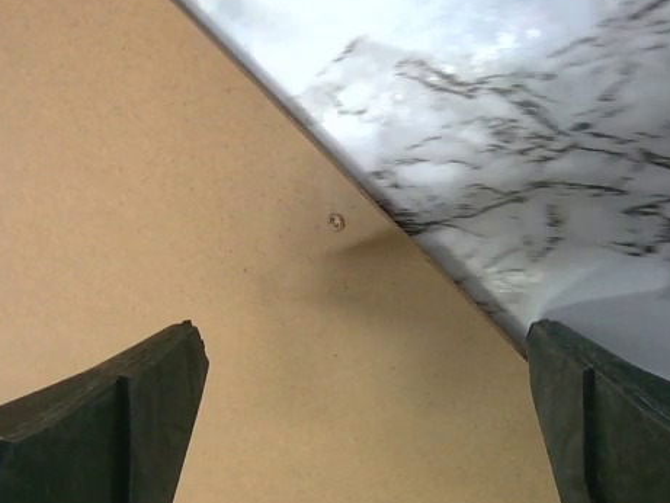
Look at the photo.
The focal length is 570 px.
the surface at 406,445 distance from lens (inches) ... 7
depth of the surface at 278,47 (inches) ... 6
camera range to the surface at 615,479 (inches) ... 4
